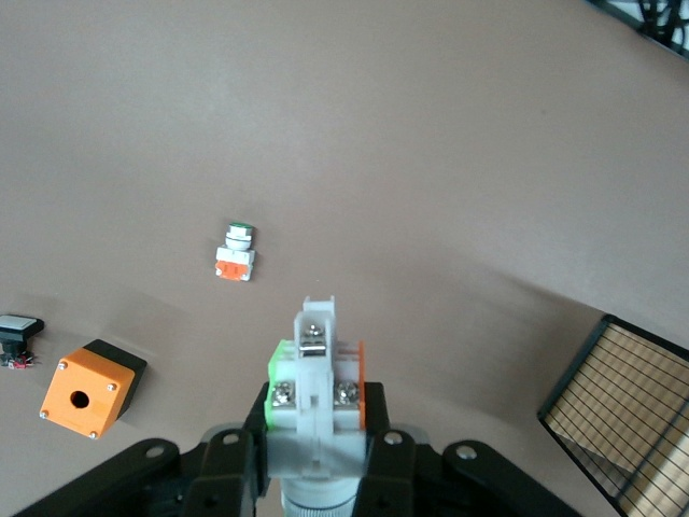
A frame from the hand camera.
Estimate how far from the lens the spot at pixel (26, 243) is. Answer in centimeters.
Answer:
Depth: 49 centimeters.
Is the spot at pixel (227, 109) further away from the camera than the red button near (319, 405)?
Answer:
Yes.
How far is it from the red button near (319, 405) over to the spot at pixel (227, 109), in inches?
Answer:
I'd say 17 inches.
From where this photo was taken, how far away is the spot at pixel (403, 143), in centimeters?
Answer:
Somewhere near 47 centimeters.
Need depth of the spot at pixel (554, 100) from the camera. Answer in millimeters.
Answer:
Roughly 462 millimeters from the viewpoint.
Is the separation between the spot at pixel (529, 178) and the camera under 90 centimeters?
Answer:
Yes.
